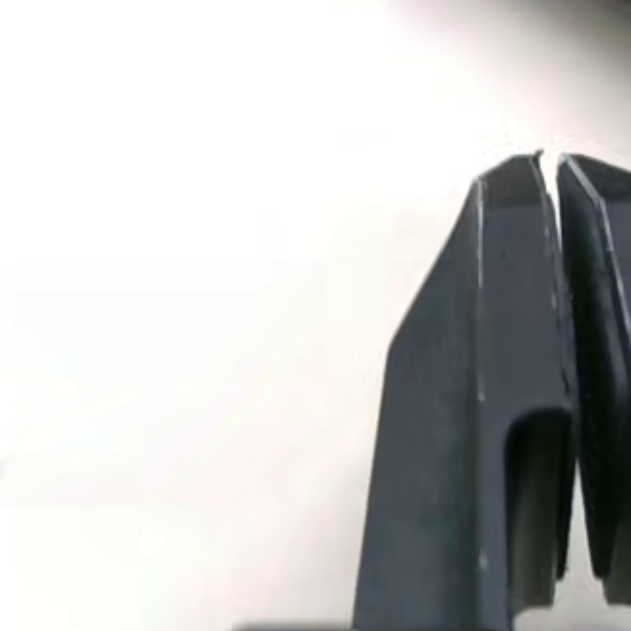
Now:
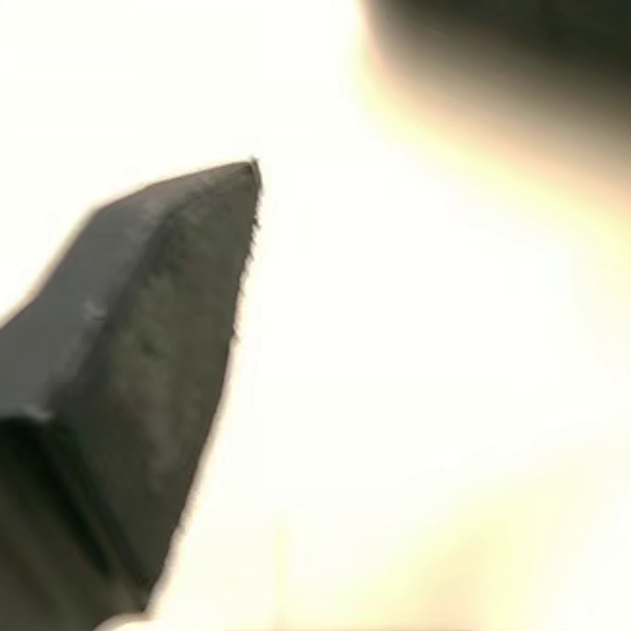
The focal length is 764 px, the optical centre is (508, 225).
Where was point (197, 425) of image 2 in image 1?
on the gripper
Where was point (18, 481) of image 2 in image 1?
on the gripper
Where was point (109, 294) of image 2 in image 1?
on the gripper
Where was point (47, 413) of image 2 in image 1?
on the gripper
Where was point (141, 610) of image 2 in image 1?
on the gripper
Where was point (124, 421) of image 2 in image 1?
on the gripper
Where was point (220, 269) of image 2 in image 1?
on the gripper
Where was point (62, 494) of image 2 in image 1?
on the gripper
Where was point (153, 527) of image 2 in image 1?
on the gripper
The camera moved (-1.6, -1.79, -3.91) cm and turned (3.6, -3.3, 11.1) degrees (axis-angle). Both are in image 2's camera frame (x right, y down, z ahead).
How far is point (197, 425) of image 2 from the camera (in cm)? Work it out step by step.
Same point in image 1: it moves with the camera, so can't triangulate
Estimated depth ≈ 7.5 cm
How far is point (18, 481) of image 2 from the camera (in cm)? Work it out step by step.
Same point in image 1: it moves with the camera, so can't triangulate
Estimated depth ≈ 5.6 cm
